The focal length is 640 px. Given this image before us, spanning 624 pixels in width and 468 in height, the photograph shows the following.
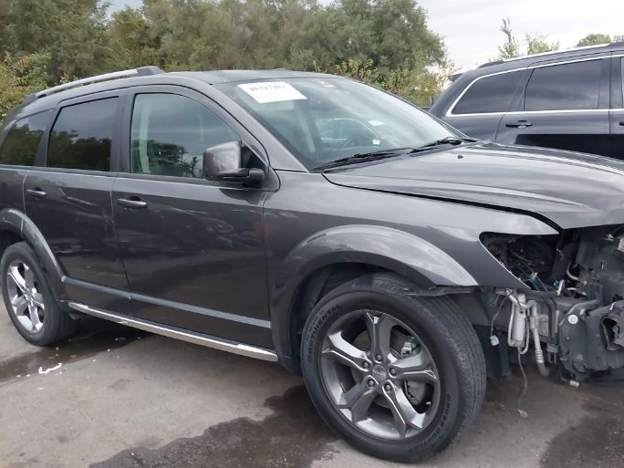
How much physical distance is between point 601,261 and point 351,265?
3.54ft

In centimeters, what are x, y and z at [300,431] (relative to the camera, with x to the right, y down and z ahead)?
(-6, 101, 323)

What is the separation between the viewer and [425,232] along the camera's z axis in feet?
8.66

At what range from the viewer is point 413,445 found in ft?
9.16

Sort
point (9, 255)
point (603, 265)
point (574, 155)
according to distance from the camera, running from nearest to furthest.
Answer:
1. point (603, 265)
2. point (574, 155)
3. point (9, 255)

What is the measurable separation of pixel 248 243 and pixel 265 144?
0.50 metres

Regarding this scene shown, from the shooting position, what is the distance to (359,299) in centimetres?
277

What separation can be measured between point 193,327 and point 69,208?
1.26 m

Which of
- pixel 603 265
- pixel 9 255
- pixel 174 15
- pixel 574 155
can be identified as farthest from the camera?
pixel 174 15

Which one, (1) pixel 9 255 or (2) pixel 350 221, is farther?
(1) pixel 9 255

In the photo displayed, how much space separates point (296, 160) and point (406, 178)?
1.87 feet

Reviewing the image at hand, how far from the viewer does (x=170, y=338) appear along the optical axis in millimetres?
4752

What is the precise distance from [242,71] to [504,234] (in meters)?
2.01

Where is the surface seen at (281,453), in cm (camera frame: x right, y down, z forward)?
(-15, 106, 305)

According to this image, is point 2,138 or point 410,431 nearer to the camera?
point 410,431

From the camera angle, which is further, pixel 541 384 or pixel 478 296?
pixel 541 384

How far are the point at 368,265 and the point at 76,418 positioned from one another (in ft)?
6.38

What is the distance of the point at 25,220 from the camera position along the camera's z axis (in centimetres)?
455

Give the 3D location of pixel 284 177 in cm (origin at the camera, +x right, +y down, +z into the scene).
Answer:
(-13, -27, 310)

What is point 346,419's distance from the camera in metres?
2.98

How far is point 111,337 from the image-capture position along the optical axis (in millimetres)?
4915

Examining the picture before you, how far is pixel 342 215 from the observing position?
286cm

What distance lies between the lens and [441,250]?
8.48ft
